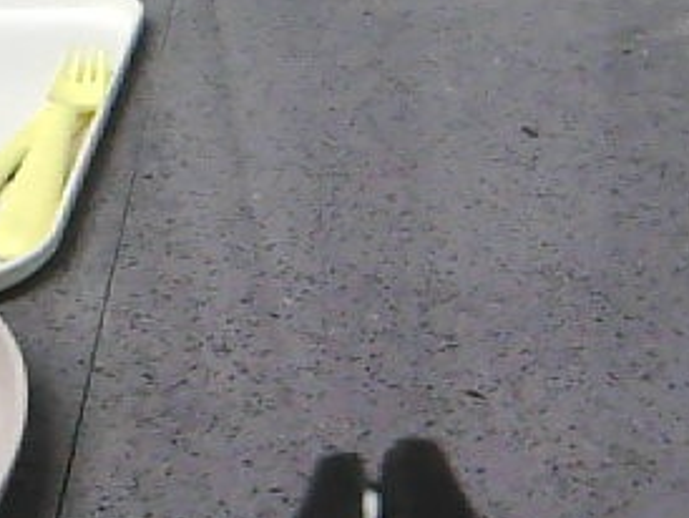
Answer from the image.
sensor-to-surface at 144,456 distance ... 37.5 cm
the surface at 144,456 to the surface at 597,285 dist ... 16.9 cm
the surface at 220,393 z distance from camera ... 39.7 cm
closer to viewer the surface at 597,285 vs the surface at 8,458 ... the surface at 8,458
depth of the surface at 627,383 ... 39.3 cm
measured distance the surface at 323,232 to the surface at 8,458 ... 17.2 cm
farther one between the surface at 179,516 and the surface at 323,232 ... the surface at 323,232
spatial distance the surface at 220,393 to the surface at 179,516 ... 5.3 cm
